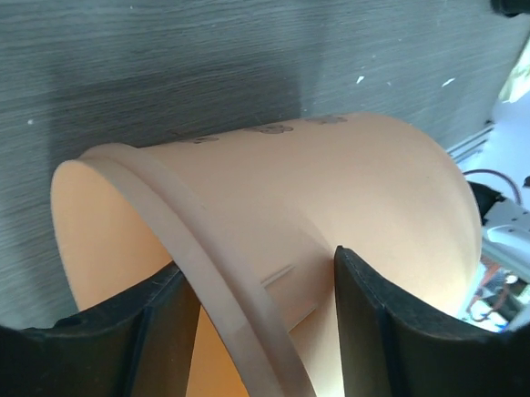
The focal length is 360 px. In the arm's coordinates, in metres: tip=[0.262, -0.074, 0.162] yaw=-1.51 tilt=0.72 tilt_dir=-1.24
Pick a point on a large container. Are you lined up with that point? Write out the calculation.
Large container: at (251, 208)
Going straight down, the gripper lands at: (263, 255)
Error right in the picture ≈ -0.002 m
Error up in the picture ≈ 0.023 m
Picture right, in the arm's axes = (cos(yaw), sin(yaw)) = (cos(-1.51), sin(-1.51)) = (0.061, -0.998)
Picture up, in the arm's axes = (-sin(yaw), cos(yaw)) = (0.998, 0.061)
Move = error right × picture right + error up × picture up = -0.002 × (0.061, -0.998) + 0.023 × (0.998, 0.061) = (0.023, 0.003) m
Goal = tip + move = (0.262, -0.074) + (0.023, 0.003) = (0.285, -0.071) m
Distance to move = √(0.023² + 0.003²) = 0.023 m
Lined up (within 0.02 m)? 0.023 ≥ 0.02, so no
